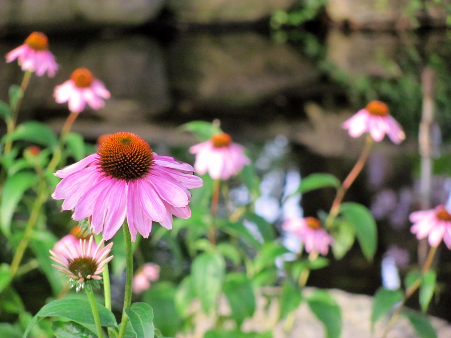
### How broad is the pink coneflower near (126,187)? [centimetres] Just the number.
9.6

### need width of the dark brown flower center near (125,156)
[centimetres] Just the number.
3.6

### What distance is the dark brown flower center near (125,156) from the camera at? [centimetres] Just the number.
56.1

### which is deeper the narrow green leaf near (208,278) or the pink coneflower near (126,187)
narrow green leaf

